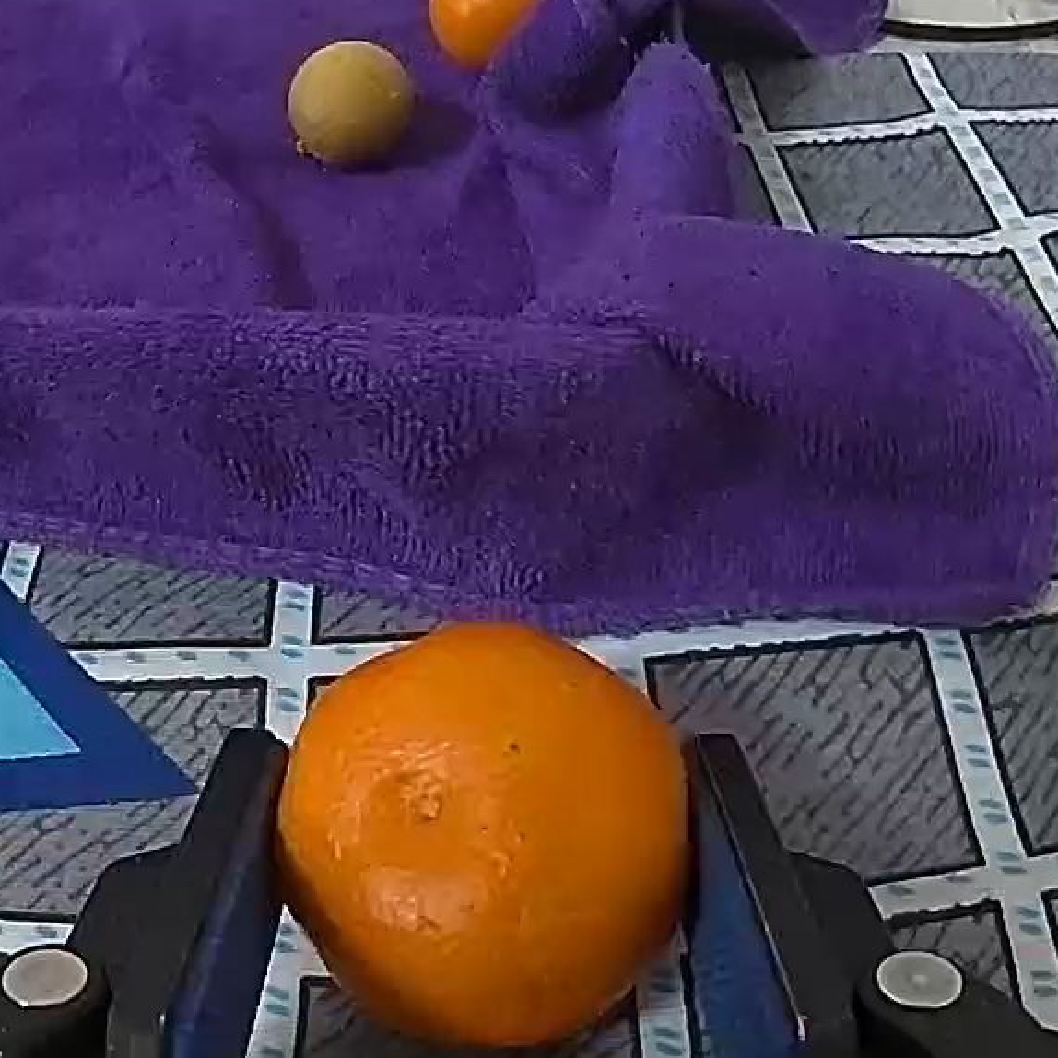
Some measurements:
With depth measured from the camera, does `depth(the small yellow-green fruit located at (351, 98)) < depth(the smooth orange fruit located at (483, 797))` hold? no
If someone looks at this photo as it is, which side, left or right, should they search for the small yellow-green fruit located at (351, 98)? left
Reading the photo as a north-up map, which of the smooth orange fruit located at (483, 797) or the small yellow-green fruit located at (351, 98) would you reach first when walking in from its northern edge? the small yellow-green fruit
